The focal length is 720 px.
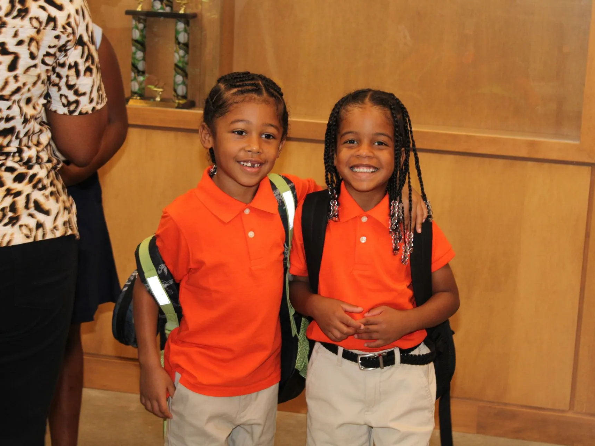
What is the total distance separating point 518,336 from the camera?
2.81 metres

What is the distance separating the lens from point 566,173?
2671 millimetres

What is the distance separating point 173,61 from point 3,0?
185 centimetres

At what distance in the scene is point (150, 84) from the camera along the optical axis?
3.05 m

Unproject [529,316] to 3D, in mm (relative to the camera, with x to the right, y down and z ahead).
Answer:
(897, 361, 2786)

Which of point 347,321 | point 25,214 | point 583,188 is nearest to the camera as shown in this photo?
point 25,214

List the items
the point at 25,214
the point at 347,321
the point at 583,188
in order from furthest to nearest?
the point at 583,188, the point at 347,321, the point at 25,214

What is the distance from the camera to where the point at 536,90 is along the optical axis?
111 inches

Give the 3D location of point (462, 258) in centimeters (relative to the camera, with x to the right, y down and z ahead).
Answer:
(64, 14, 280)

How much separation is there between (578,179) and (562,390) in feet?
2.71

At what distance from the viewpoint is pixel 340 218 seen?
1787 millimetres

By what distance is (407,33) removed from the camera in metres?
2.91

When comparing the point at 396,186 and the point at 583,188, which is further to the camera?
the point at 583,188

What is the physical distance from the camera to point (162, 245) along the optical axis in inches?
66.6

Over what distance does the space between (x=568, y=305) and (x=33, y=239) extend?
83.1 inches

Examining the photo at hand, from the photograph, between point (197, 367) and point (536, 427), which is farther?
point (536, 427)

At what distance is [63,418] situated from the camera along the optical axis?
217 cm

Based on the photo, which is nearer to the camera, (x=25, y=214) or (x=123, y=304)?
(x=25, y=214)

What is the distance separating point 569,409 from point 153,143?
1.96 metres

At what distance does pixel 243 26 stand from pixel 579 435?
213 centimetres

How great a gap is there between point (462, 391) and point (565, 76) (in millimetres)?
1300

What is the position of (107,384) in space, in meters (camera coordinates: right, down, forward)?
(-0.82, 0.70, 3.15)

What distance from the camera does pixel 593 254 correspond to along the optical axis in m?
2.69
